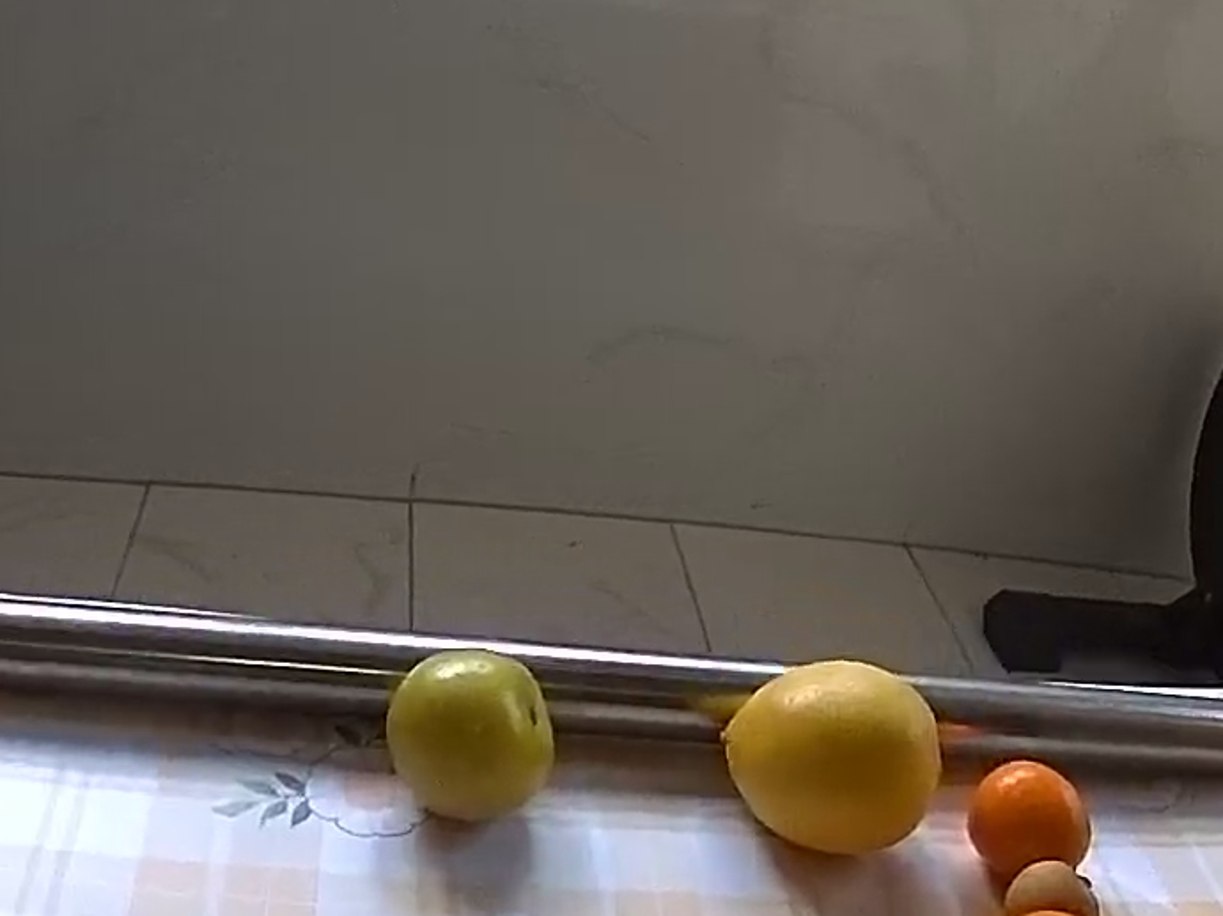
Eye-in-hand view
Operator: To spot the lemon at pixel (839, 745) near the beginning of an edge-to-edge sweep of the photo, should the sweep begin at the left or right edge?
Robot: right
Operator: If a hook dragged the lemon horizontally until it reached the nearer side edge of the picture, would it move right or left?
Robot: right
